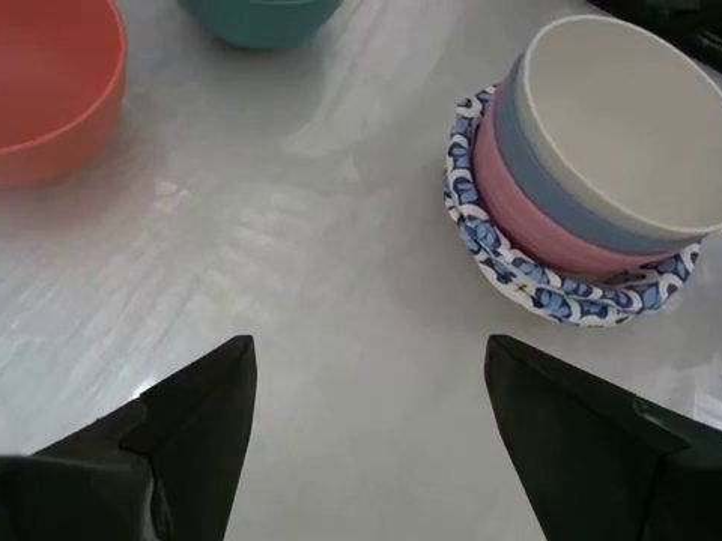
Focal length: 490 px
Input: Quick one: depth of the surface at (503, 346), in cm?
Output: I'd say 10.2 centimeters.
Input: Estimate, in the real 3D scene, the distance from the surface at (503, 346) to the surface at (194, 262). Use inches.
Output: About 8.4 inches, straight-line.
